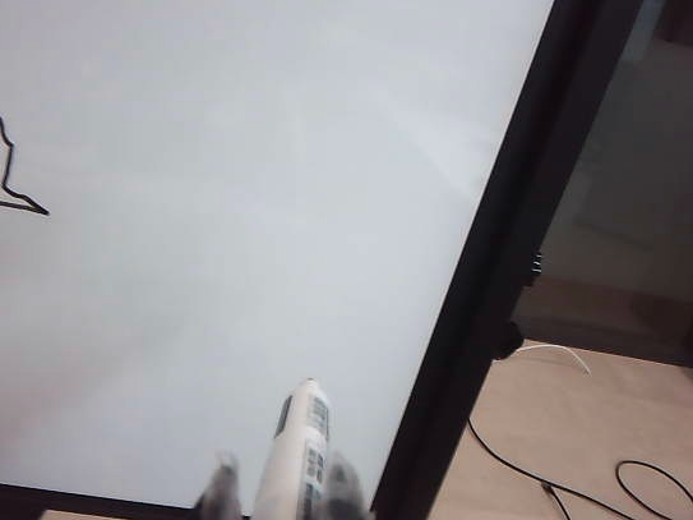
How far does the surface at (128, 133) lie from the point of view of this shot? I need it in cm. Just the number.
29.7
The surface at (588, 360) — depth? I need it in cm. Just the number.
246.3
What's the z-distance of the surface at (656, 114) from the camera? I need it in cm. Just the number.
216.7
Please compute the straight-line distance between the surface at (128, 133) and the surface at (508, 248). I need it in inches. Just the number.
8.3
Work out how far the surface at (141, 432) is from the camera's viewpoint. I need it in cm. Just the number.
37.0
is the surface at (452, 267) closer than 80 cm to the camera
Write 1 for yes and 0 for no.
1
